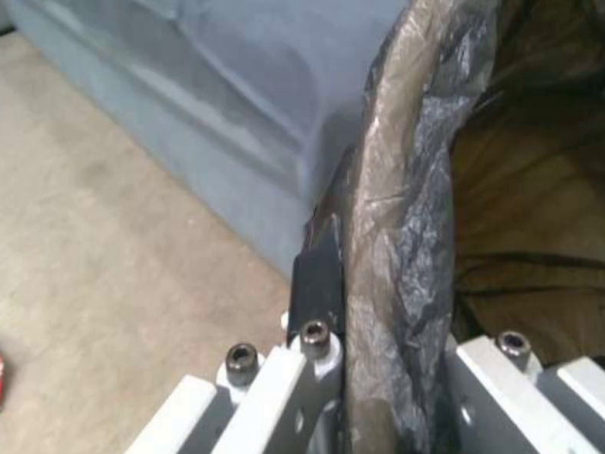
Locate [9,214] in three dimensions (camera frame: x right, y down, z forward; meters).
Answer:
(-0.519, -0.017, 0.684)

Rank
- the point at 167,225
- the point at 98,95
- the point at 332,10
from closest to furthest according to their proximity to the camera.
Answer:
the point at 332,10, the point at 167,225, the point at 98,95

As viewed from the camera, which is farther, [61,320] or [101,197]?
[101,197]

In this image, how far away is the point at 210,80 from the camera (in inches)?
18.10

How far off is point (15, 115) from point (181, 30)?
2.265ft

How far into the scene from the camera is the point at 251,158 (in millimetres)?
483

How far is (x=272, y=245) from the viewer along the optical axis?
560mm

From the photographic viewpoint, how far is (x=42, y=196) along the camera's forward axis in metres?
0.706

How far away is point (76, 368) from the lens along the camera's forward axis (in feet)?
1.606

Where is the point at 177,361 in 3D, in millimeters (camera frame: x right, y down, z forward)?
(-161, 130, 489)

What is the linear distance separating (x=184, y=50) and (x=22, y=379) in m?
0.370

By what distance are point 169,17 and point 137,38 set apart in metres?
0.100

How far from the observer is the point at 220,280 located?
567 millimetres

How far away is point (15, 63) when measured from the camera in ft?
3.475

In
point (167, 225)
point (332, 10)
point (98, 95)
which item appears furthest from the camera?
point (98, 95)

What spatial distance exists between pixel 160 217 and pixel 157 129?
0.123m

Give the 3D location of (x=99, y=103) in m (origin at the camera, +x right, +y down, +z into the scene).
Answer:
(-0.462, -0.211, 0.873)

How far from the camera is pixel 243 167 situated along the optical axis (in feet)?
1.697

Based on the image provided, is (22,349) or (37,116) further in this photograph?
(37,116)

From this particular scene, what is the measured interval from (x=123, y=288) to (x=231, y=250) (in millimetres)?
161

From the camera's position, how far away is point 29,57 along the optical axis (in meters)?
1.076

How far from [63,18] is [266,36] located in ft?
1.786

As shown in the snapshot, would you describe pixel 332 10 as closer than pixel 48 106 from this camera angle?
Yes
